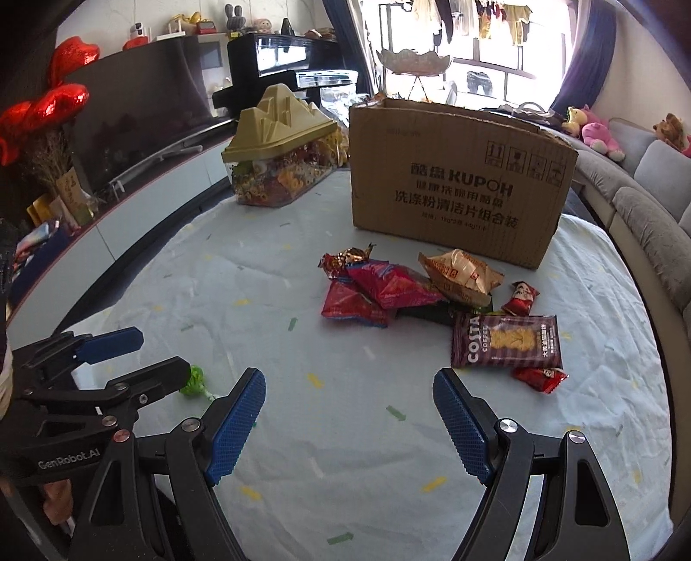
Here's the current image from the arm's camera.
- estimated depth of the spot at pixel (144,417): 16.0 cm
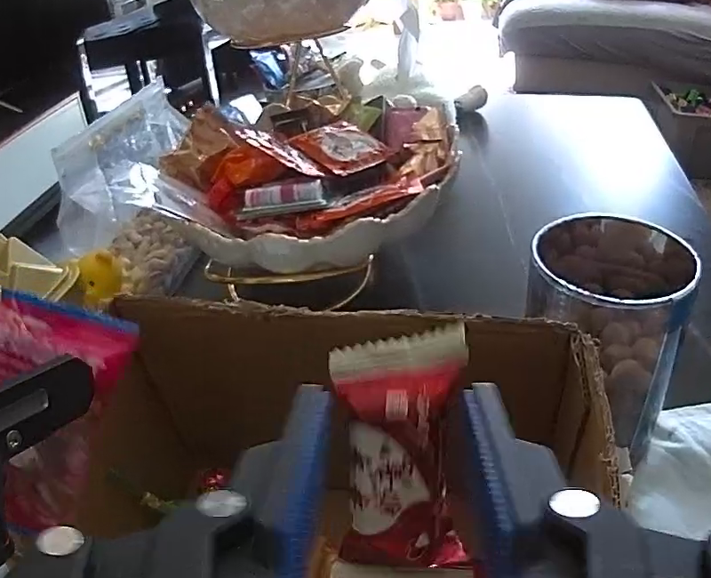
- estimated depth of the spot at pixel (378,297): 49.3 cm
